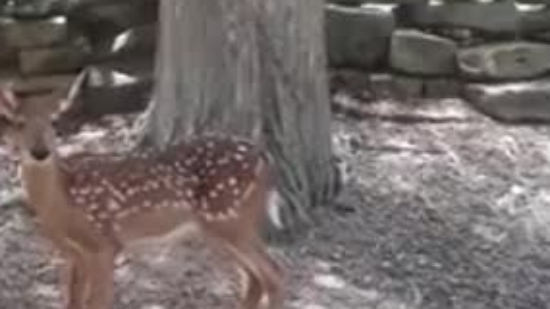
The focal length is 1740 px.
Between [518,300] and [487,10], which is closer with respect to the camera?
[518,300]

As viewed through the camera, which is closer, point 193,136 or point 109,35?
point 193,136

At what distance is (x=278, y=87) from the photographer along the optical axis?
18.8 feet

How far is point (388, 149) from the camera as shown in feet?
21.3

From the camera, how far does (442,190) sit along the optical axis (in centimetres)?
620

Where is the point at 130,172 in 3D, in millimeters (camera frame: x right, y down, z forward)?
(-376, 48, 4529)

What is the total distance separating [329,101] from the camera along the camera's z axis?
619cm

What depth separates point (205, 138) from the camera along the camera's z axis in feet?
16.1

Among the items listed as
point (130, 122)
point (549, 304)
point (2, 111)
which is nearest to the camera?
point (2, 111)

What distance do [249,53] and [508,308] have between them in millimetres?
1164

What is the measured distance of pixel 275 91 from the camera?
5731 mm

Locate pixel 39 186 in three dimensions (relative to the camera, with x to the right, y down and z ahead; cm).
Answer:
(-60, 8, 441)

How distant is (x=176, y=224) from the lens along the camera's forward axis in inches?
181

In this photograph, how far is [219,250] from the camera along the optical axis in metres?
4.79

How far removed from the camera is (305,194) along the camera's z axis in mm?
5845

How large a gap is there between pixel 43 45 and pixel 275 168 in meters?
1.42

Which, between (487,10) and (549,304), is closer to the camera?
(549,304)

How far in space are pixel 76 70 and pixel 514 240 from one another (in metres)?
1.87

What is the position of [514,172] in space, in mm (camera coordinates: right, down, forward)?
(869, 66, 6389)

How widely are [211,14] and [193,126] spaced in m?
0.37

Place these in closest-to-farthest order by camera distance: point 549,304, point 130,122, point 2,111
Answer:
point 2,111 < point 549,304 < point 130,122

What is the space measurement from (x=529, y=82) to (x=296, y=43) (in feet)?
4.93

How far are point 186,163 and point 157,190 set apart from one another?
13cm
